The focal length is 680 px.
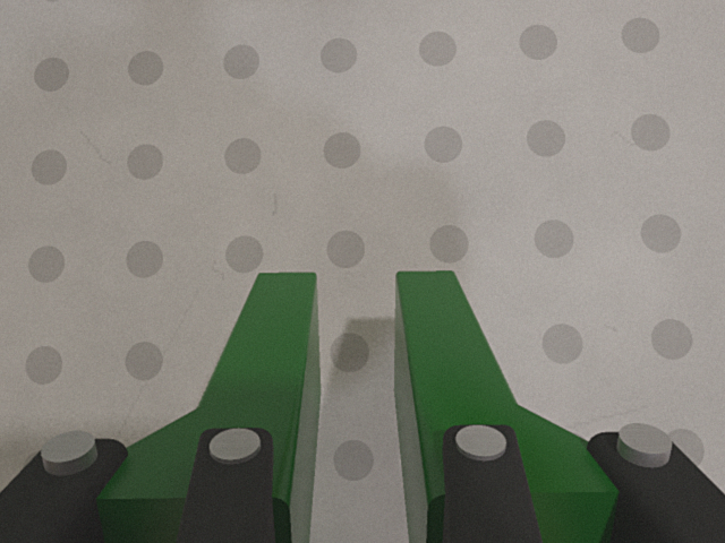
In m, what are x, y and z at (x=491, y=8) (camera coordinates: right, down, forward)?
(0.028, -0.057, 0.146)

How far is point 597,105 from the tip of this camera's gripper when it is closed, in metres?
0.07

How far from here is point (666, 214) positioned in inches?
5.41

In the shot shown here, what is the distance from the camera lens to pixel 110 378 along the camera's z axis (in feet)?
0.46

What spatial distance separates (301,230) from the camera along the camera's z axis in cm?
14.2

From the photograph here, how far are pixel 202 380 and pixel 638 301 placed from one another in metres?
0.09

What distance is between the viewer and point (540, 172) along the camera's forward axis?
0.14 m

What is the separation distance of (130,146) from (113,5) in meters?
0.03

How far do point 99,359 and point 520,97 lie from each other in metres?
0.10

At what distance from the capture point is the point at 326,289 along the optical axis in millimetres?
140

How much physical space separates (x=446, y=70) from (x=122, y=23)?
7.3 centimetres

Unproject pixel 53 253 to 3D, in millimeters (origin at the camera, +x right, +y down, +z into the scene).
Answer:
(-66, -4, 145)

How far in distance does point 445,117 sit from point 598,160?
33 mm

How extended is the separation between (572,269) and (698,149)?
0.118 ft

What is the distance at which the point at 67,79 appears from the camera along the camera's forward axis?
15.0cm

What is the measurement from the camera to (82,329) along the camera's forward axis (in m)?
0.14

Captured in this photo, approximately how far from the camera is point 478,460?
6.0cm

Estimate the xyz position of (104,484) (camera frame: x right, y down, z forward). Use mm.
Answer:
(-23, 19, 61)

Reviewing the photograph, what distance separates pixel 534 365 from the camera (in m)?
0.14
